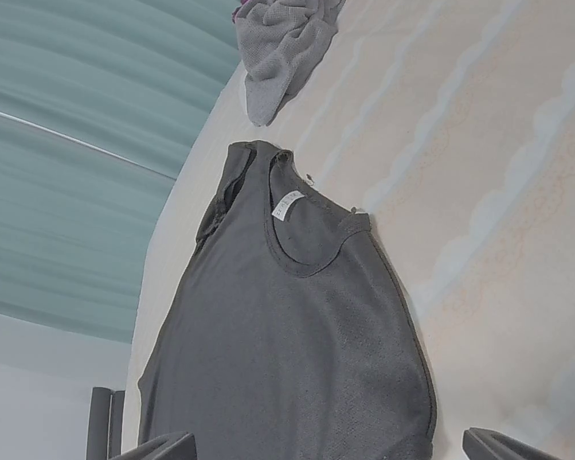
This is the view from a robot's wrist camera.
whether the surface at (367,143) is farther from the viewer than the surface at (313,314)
yes
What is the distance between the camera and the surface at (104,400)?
1875 mm
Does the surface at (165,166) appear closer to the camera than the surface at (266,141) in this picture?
no
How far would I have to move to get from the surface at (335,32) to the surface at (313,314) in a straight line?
382 mm
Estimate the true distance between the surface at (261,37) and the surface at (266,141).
154 mm
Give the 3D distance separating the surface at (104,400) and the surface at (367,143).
2602 mm
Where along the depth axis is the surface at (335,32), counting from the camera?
379 mm
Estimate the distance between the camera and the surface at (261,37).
388 mm
